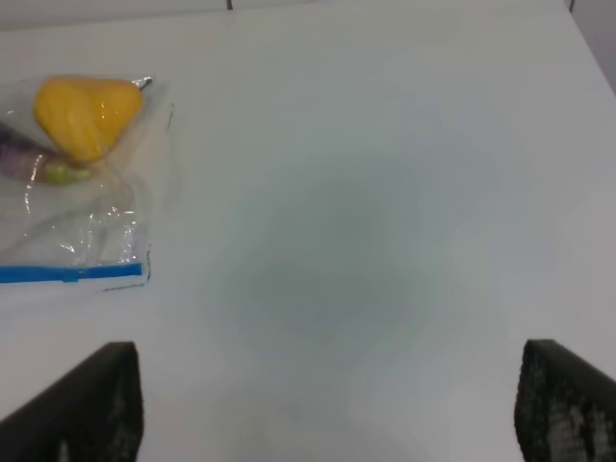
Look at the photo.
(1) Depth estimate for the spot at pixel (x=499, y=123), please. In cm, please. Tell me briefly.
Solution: Roughly 56.2 cm.
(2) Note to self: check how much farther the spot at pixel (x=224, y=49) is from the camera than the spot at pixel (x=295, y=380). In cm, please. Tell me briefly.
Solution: 26.0 cm farther.
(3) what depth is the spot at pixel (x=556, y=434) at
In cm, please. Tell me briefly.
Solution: 10.2 cm or so.
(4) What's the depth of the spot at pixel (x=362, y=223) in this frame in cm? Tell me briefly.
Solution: It's about 49.0 cm away.
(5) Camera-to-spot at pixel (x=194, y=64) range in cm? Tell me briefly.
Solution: That's 64.8 cm.
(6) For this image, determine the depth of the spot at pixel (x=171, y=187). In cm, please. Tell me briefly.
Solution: It's roughly 52.8 cm from the lens.
